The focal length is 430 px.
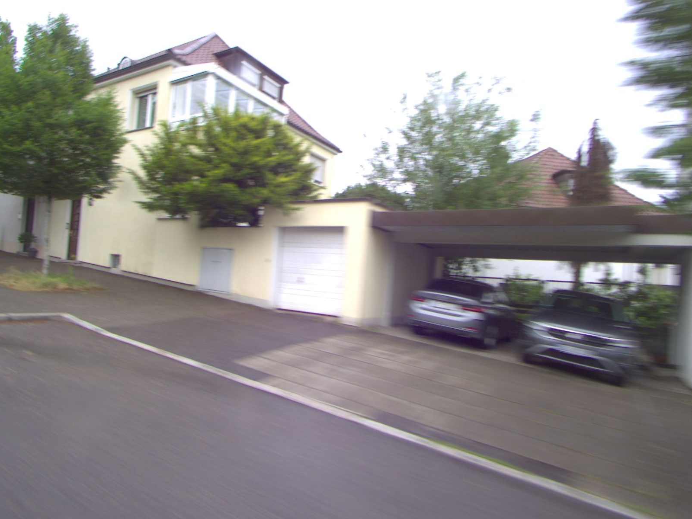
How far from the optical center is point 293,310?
11.1 meters

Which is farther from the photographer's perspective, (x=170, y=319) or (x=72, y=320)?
(x=170, y=319)

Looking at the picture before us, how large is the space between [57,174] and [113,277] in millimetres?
4476

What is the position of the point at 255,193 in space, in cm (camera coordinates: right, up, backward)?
(-222, 155, -1042)

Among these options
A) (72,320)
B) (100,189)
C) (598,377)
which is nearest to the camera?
(72,320)

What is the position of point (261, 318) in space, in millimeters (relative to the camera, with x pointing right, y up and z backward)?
(-1960, -1314, -9866)

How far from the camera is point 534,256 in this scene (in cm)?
1199

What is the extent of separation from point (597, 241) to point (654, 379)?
121 inches

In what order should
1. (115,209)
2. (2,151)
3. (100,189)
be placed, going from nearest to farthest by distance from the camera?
1. (2,151)
2. (100,189)
3. (115,209)

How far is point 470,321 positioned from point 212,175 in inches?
251

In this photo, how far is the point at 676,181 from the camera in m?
4.62

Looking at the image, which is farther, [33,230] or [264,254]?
[33,230]

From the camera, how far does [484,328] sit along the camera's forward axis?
28.7ft

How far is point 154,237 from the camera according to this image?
1369 centimetres

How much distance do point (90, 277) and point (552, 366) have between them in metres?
13.1

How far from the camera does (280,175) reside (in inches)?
462

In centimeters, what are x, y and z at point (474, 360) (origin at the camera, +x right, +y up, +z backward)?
(235, -179, -785)

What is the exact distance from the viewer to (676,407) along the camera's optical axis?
6.45 m

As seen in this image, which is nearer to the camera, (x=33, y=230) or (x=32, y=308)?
(x=32, y=308)

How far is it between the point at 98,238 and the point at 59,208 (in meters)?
3.35

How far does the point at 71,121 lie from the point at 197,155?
2967 mm

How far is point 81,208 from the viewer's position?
1593 centimetres

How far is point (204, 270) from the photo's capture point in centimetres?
1248
